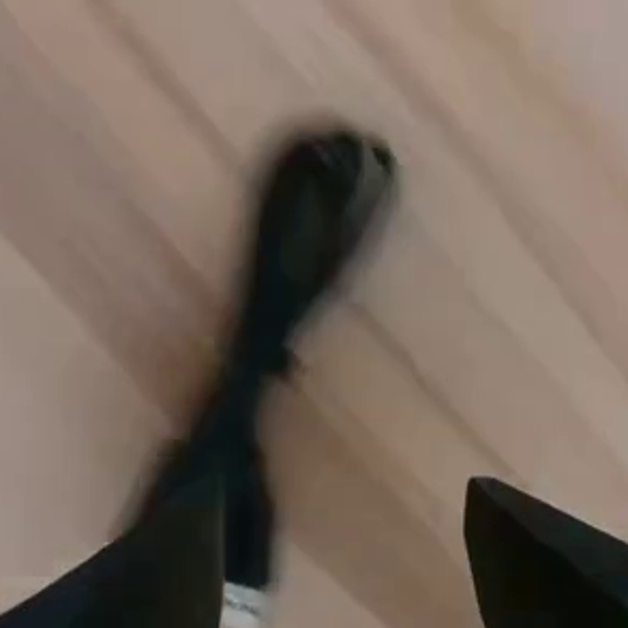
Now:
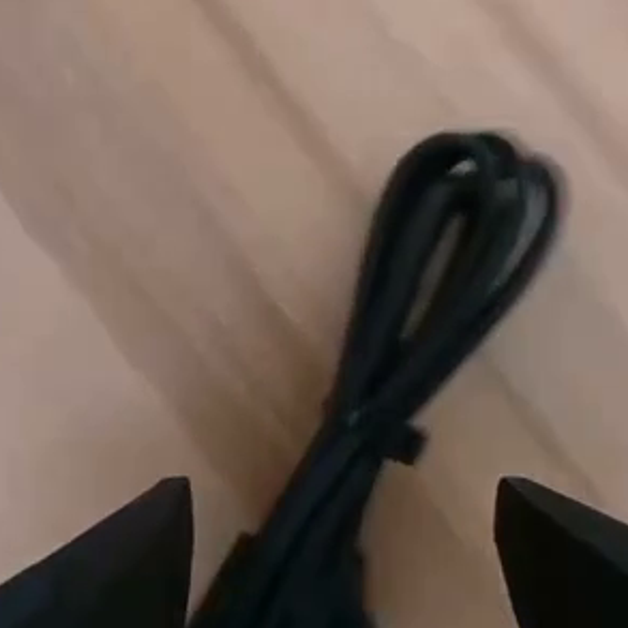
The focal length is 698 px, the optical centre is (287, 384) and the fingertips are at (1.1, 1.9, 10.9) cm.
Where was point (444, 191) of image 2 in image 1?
[315, 183]
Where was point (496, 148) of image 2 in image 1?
[351, 148]
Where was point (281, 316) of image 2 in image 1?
[179, 257]
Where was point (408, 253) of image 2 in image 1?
[293, 230]
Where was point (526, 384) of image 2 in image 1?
[385, 318]
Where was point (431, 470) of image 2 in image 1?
[312, 384]
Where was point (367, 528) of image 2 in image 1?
[262, 431]
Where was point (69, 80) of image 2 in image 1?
out of view
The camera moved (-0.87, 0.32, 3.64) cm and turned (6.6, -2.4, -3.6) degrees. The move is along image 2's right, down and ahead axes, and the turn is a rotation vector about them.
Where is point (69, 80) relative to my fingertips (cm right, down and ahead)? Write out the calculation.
In image 1: out of view, so can't triangulate
Depth ~ 13.3 cm
Right of the camera = (x - centre x) * depth / focal length = (69 - 287) * 13.3 / 698 = -4.2 cm
Down from the camera = (y - centre y) * depth / focal length = (80 - 384) * 13.3 / 698 = -5.8 cm
From the fingertips = (right, down, depth) - fingertips = (-4.2, -5.8, 13.3) - (1.1, 1.9, 10.9) = (-5.3, -7.7, 2.4) cm
Would closing now pinch that exact spot? no
